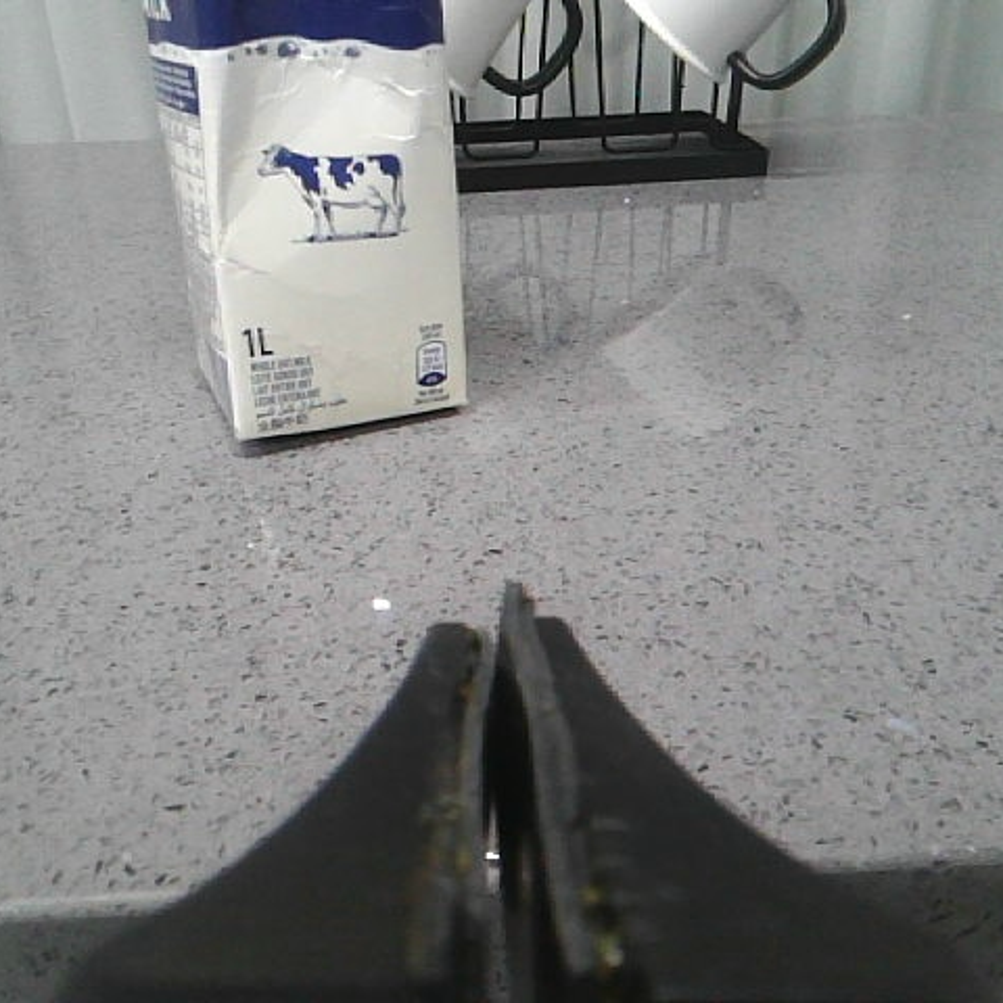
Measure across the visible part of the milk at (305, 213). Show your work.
True size ≈ 8.4 cm
Opposite edges: (178, 223), (459, 201)
Apparent size = √((459 − 178)² + (223 − 201)²) = 282 px
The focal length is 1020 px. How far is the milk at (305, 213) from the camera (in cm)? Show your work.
Distance = focal length × true size ÷ apparent size = 1020 × 8.4 ÷ 282 = 30.4 cm
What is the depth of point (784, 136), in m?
0.69
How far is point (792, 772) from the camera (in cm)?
19.4
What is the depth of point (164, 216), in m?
0.56
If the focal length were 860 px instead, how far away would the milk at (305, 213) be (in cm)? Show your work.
Distance = focal length × true size ÷ apparent size = 860 × 8.4 ÷ 282 = 25.6 cm
